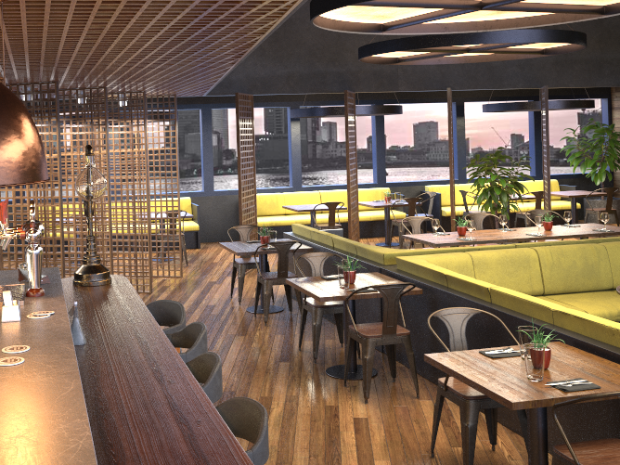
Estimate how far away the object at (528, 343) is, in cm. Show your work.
Endpoints: (521, 325), (528, 355)
Physical size ≈ 17.6 cm
Size in the image = √((528 − 521)² + (355 − 325)²) = 31 px
Focal length ≈ 820 px
Distance = focal length × physical size ÷ size in the image = 820 × 17.6 ÷ 31 = 465.5 cm
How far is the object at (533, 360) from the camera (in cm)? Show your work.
Endpoints: (534, 343), (532, 381)
Physical size ≈ 19.5 cm
Size in the image = √((534 − 532)² + (381 − 343)²) = 38 px
Distance = focal length × physical size ÷ size in the image = 820 × 19.5 ÷ 38 = 420.8 cm
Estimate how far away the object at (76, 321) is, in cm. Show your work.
Endpoints: (74, 301), (83, 345)
Physical size ≈ 21.7 cm
Size in the image = √((83 − 74)² + (345 − 301)²) = 45 px
Distance = focal length × physical size ÷ size in the image = 820 × 21.7 ÷ 45 = 395.4 cm
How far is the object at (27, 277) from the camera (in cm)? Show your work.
Endpoints: (18, 265), (49, 282)
Physical size ≈ 17.1 cm
Size in the image = √((49 − 18)² + (282 − 265)²) = 35 px
Distance = focal length × physical size ÷ size in the image = 820 × 17.1 ÷ 35 = 400.6 cm
